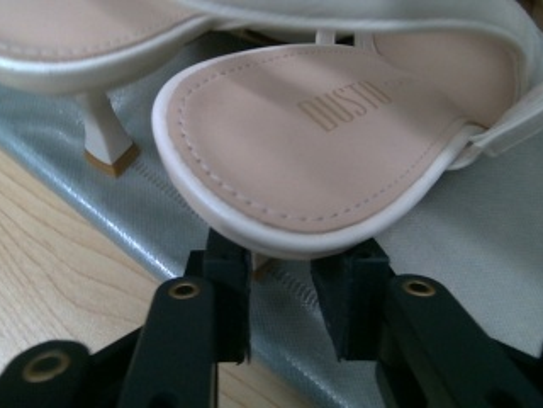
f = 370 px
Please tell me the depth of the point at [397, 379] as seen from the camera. Approx. 7.2 cm.
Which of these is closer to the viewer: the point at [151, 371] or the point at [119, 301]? The point at [151, 371].
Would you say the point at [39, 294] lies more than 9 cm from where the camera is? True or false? True.
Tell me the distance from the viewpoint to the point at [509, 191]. Approx. 15.9 cm.
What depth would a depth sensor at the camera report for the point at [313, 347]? Approx. 12.6 cm.
